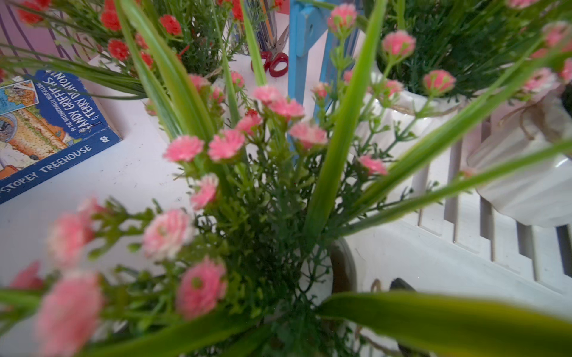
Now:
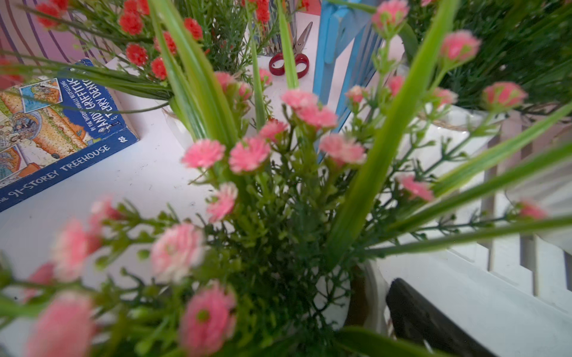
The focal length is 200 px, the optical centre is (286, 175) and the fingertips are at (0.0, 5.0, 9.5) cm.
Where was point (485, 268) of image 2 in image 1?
[450, 240]
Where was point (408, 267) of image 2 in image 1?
[385, 246]
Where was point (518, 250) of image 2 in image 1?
[478, 223]
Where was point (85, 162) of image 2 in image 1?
[66, 163]
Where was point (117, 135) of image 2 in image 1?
[99, 135]
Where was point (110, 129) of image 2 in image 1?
[91, 129]
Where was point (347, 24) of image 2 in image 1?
[314, 21]
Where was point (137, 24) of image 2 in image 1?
[118, 21]
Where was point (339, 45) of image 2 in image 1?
[308, 40]
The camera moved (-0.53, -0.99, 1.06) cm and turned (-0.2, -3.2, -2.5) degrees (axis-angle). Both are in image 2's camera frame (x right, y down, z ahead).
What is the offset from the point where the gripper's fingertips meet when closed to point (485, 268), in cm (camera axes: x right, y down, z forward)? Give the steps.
In image 1: (450, 240)
Lens distortion: small
With the camera's turn undone = (450, 240) rotated by (0.2, 3.2, 2.5) degrees = (466, 250)
Shift in x = 466 − 485 = -19 px
Pixels from centre = 466 − 286 = 180 px
Depth = (focal length × move right − pixels from centre × move ahead) / shift = (200 × (-0.53) − 180 × 1.06) / (-19) = (-106 − 190.8) / (-19) = -296.8 / (-19) = 15.6 cm
Right of the camera ≈ 15.5 cm
Down from the camera ≈ 6.9 cm
Offset = (right, down, depth) − fingertips = (15.5, 6.9, 15.6) − (0.0, 5.0, 9.5) = (15.5, 1.9, 6.1) cm
Is that point where the fingertips would close? no
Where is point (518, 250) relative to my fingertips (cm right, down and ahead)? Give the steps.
In image 1: (478, 223)
Lens distortion: small
With the camera's turn undone = (478, 223) rotated by (0.2, 3.2, 2.5) degrees = (498, 234)
Shift in x = 498 − 518 = -20 px
Pixels from centre = 498 − 286 = 212 px
Depth = (focal length × move right − pixels from centre × move ahead) / shift = (200 × (-0.53) − 212 × 1.06) / (-20) = (-106 − 224.72) / (-20) = -330.72 / (-20) = 16.5 cm
Right of the camera ≈ 19.2 cm
Down from the camera ≈ 5.9 cm
Offset = (right, down, depth) − fingertips = (19.2, 5.9, 16.5) − (0.0, 5.0, 9.5) = (19.2, 0.9, 7.0) cm
Is that point where the fingertips would close? no
